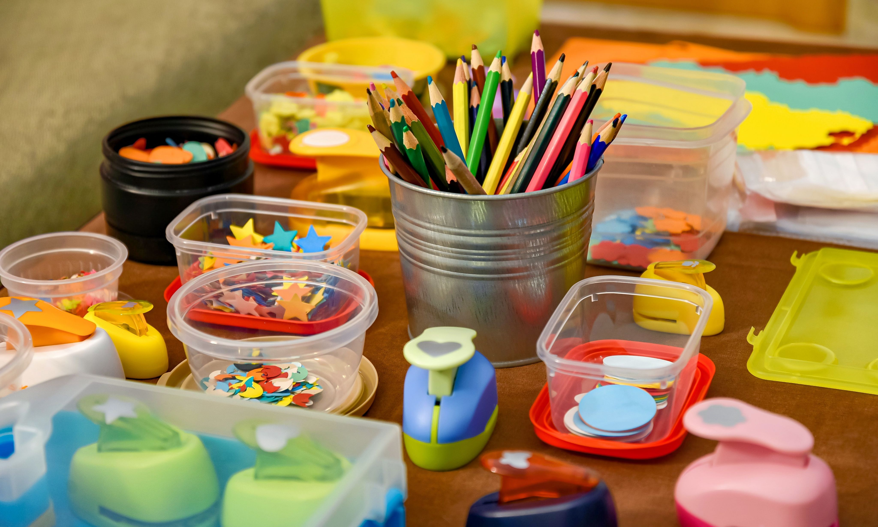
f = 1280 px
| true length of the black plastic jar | 0.109 m |
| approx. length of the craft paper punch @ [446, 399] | 0.072 m |
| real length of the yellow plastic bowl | 0.123 m |
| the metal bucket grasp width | 0.103 m |
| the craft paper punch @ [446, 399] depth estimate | 0.651 m |
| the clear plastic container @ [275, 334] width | 0.114 m |
